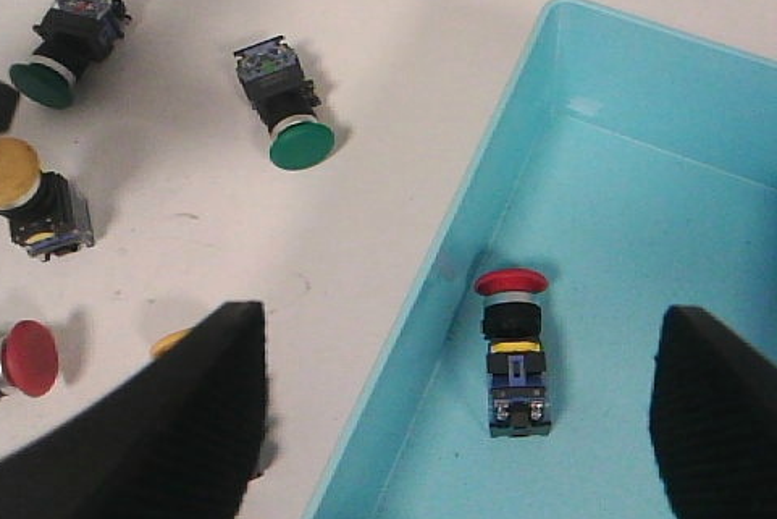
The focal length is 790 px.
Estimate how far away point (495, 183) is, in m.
0.410
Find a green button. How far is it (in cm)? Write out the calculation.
Location: (299, 146)
Edge pixels: (272, 145), (333, 145)
Size in the image = 333 - 272 = 61 px
True size: about 3.6 cm
Depth = focal length * true size / size in the image = 790 * 3.6 / 61 = 46.6 cm
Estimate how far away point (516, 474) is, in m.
0.396
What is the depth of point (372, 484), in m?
0.364
